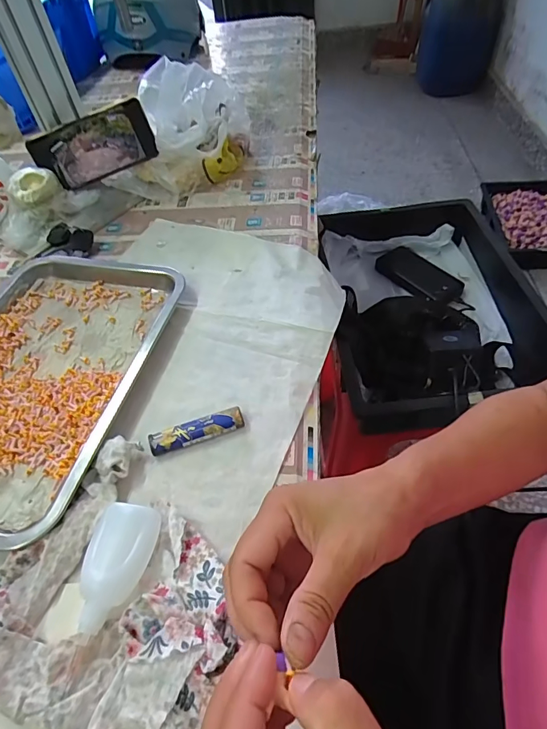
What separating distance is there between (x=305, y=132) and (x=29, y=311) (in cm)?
51.0

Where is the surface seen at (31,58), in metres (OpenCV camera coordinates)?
(-0.308, -0.390, 0.549)

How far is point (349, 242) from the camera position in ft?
2.670

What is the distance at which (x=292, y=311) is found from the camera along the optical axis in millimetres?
449

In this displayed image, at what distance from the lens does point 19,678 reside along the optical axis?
0.262m

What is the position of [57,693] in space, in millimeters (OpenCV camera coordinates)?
(-127, 194, 254)

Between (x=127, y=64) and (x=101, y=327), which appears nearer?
(x=101, y=327)

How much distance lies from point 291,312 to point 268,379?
8.4 centimetres

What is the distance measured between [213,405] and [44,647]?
205 mm

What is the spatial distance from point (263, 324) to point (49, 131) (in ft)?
1.452

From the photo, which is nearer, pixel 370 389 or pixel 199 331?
pixel 199 331

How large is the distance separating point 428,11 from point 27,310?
2.620 metres

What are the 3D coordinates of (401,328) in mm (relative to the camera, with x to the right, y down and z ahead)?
(196, -55, 660)

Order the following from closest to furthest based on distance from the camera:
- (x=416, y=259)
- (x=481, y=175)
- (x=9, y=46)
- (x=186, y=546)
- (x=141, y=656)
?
(x=141, y=656), (x=186, y=546), (x=9, y=46), (x=416, y=259), (x=481, y=175)

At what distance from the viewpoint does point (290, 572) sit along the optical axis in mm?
264

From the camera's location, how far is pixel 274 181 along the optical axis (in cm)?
62.3

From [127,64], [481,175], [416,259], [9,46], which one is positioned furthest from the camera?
[481,175]

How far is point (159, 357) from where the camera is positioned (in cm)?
43.1

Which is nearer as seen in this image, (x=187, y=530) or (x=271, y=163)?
(x=187, y=530)

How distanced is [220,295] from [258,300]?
4.6 cm

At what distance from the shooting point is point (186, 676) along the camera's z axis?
0.245 m

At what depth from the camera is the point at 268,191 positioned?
607 millimetres

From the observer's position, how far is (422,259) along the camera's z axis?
2.648 feet
